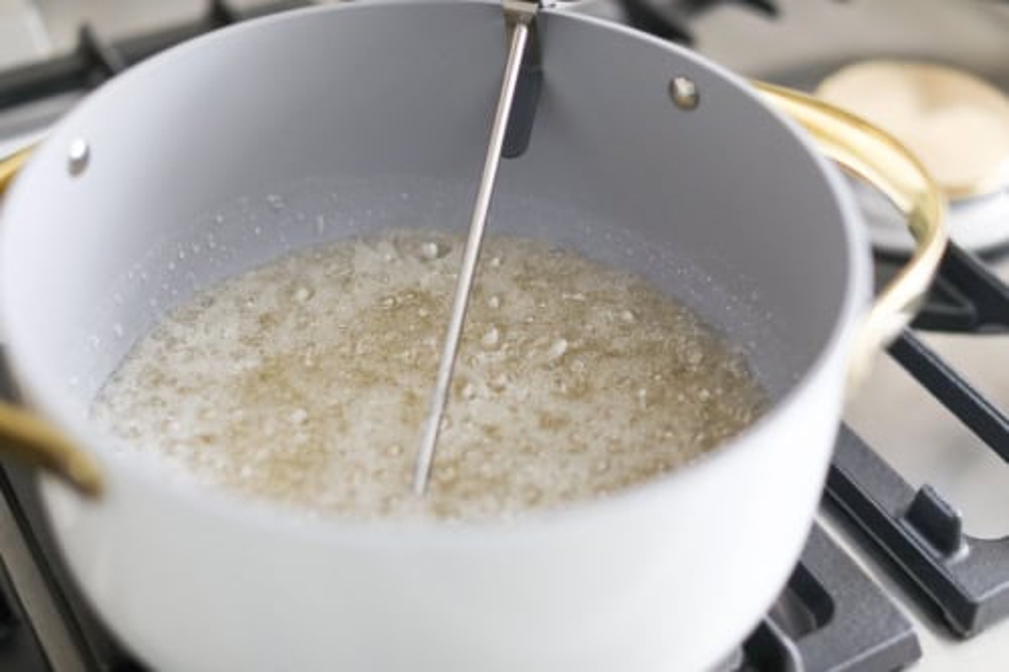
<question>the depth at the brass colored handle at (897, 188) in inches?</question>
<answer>25.7 in</answer>
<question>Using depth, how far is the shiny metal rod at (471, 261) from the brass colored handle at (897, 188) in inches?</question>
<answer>5.4 in</answer>
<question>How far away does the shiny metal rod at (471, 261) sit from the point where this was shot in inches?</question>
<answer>26.8 in</answer>
